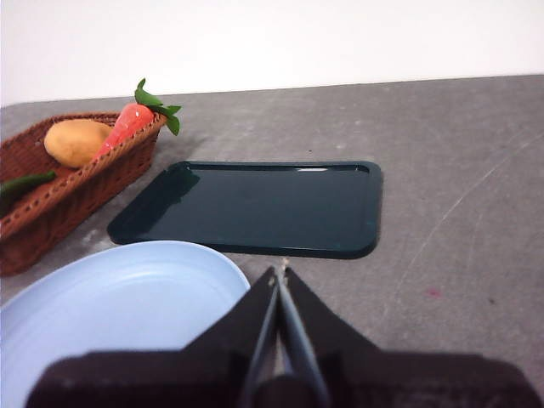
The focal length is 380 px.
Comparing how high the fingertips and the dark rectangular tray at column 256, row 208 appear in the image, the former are lower.
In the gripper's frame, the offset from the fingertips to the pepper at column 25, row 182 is 30.2 centimeters left, 7.1 centimeters down and 32.3 centimeters forward.
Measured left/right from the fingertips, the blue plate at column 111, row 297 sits 13.6 centimeters left.
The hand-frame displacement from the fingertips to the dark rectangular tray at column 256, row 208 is 2.2 centimeters left, 7.5 centimeters down and 24.8 centimeters forward.
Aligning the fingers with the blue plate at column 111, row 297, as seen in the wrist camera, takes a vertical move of 11.4 centimeters down.
